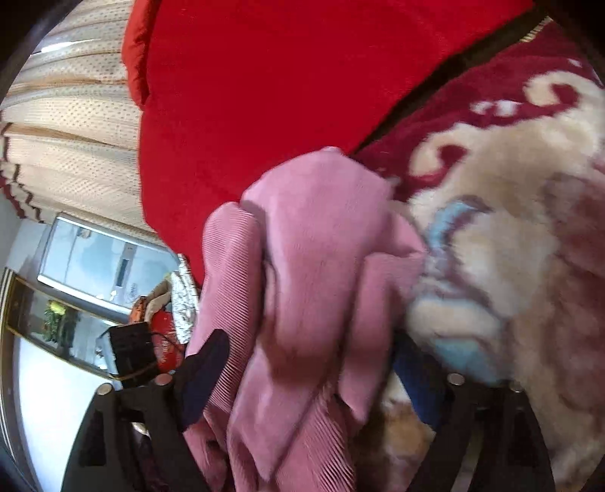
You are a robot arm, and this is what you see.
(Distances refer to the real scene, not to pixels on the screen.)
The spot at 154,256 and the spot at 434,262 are 158 cm apart.
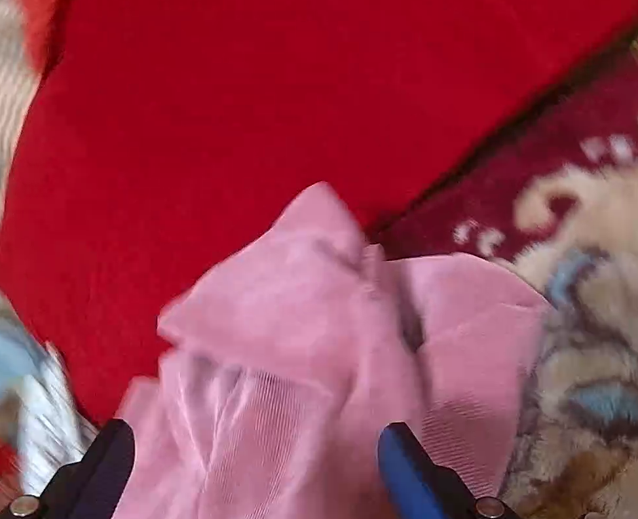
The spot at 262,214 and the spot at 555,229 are 28 cm apart.
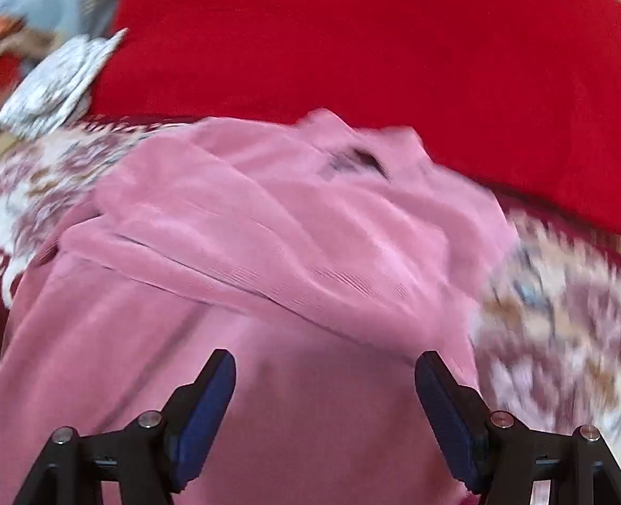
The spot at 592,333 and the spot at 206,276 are 34 cm apart.
